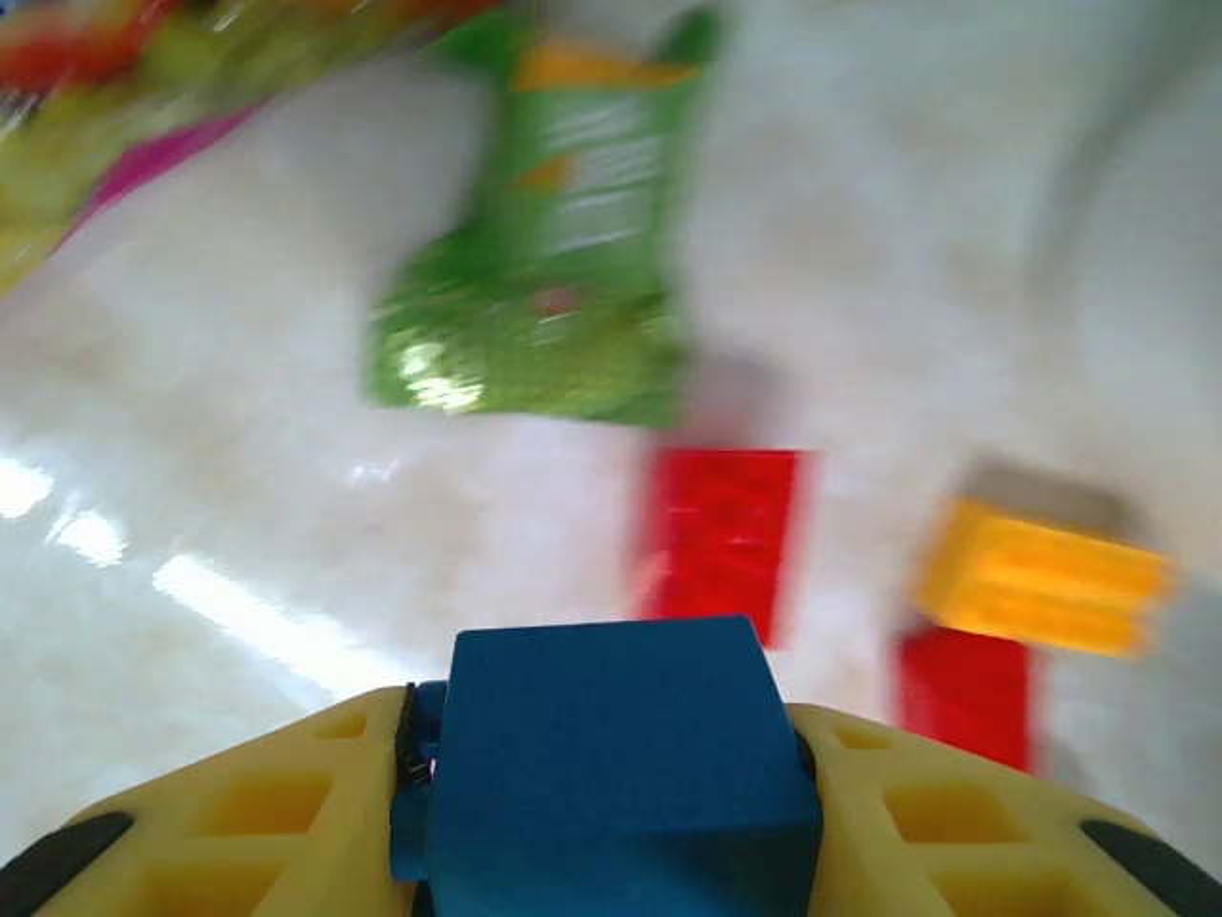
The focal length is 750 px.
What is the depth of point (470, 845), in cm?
6.8
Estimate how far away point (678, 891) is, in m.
0.072
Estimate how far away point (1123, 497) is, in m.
0.218
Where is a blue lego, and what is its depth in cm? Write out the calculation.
Position in the image: (621, 774)
Edges: (436, 767), (808, 767)
Span in the image = 808 − 436 = 372 px
Real span ≈ 3.8 cm
Depth = focal length × real span ÷ span in the image = 750 × 3.8 ÷ 372 = 7.7 cm
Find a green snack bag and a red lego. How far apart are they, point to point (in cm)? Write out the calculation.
Green snack bag: at (537, 310), depth ≈ 14.9 cm
Red lego: at (718, 507), depth ≈ 16.1 cm
Gap across the image ≈ 5.5 cm
Depth gap = 16.1 − 14.9 = 1.2 cm
Total distance = √(gap across the image² + depth gap²) = √(5.5² + 1.2²) = 5.6 cm
